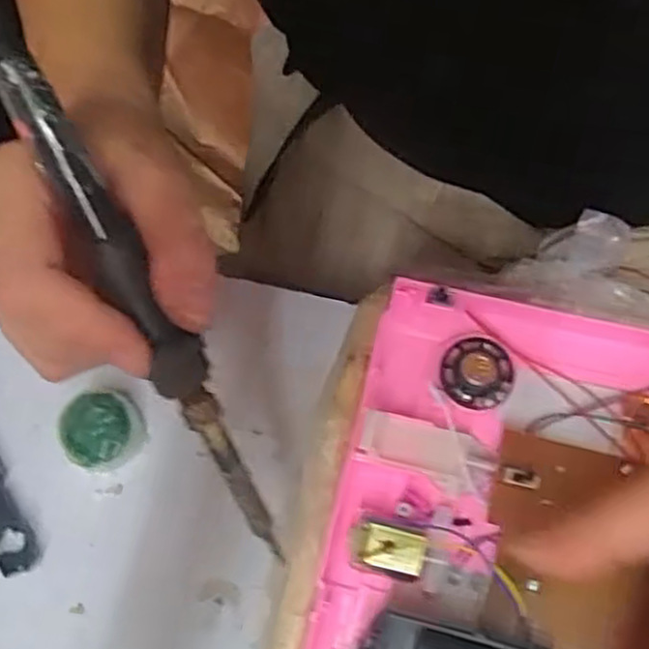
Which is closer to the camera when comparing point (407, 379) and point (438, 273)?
point (407, 379)

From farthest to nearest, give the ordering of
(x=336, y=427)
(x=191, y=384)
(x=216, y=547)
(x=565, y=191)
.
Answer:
(x=565, y=191) > (x=216, y=547) > (x=336, y=427) > (x=191, y=384)

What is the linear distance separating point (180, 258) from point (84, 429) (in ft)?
0.388

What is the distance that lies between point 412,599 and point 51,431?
0.568 ft

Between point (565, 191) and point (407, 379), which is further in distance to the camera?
point (565, 191)

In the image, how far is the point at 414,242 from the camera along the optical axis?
441 millimetres

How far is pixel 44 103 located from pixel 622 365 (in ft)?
0.742

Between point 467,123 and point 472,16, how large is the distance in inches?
2.23

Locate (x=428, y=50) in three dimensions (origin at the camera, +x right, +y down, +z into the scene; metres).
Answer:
(0.059, -0.154, 0.439)

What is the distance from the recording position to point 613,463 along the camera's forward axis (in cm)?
28.1

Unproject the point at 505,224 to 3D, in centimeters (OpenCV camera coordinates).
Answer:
(10.1, -5.6, 43.5)

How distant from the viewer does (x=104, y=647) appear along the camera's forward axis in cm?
30.8

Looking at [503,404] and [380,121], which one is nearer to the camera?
[503,404]

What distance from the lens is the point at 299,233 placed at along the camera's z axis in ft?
1.490

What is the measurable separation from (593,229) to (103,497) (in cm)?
23.5

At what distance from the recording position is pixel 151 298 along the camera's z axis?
0.798 ft

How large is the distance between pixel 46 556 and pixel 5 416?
66mm

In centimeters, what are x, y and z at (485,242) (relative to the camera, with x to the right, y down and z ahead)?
(9.0, -4.6, 43.9)

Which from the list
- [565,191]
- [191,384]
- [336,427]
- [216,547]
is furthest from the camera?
[565,191]

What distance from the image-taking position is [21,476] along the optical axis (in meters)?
0.336

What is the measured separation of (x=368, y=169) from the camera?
43.6cm

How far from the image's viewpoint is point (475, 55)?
17.05 inches

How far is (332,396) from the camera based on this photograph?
302mm
